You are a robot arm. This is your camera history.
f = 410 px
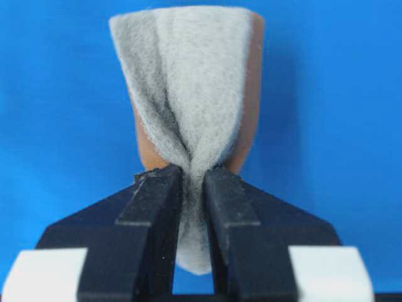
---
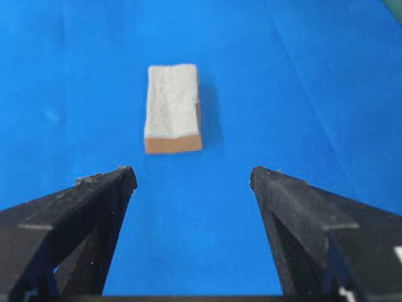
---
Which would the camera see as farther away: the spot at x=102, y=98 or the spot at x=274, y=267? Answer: My answer is the spot at x=102, y=98.
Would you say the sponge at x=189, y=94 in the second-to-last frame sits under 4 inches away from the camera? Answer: No
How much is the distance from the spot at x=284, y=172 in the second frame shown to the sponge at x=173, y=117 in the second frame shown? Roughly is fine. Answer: Roughly 5 inches in a straight line.
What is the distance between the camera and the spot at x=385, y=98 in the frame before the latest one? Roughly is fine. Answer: Roughly 7 inches from the viewpoint.
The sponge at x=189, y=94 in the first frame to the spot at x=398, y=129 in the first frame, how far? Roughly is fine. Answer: It's about 4 inches.
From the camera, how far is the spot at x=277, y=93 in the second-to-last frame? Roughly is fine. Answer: It's 7 inches away.
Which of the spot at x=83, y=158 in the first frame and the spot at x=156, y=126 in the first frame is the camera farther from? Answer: Probably the spot at x=83, y=158 in the first frame.
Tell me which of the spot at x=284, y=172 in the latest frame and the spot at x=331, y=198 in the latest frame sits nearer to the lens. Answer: The spot at x=331, y=198 in the latest frame, I think.
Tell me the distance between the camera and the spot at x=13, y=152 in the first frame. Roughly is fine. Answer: Close to 7 inches.
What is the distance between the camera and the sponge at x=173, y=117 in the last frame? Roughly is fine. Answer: 17 inches, roughly.
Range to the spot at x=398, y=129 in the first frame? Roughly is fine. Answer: Close to 7 inches.
